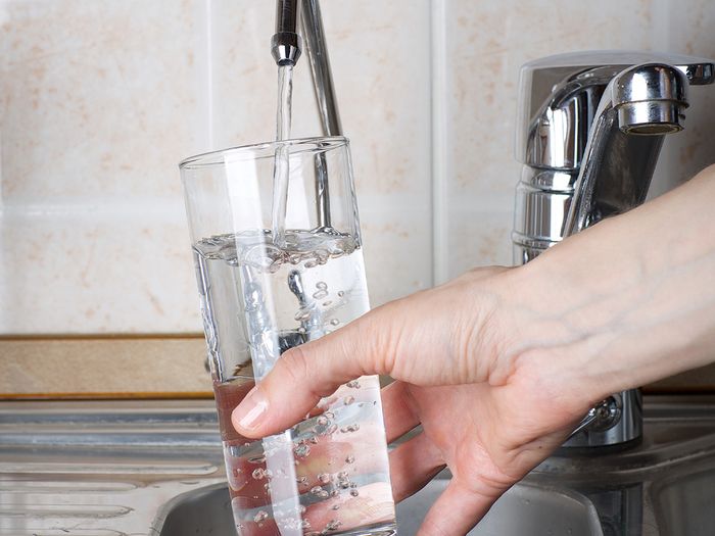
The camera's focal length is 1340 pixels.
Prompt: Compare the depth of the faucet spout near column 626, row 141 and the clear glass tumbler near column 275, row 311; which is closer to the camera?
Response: the clear glass tumbler

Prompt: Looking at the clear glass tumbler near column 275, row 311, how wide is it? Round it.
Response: roughly 7 centimeters

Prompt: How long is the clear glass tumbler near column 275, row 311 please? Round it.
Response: roughly 16 centimeters

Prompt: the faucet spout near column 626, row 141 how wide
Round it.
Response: roughly 3 centimeters

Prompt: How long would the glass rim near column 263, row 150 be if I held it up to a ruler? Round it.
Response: roughly 7 centimeters

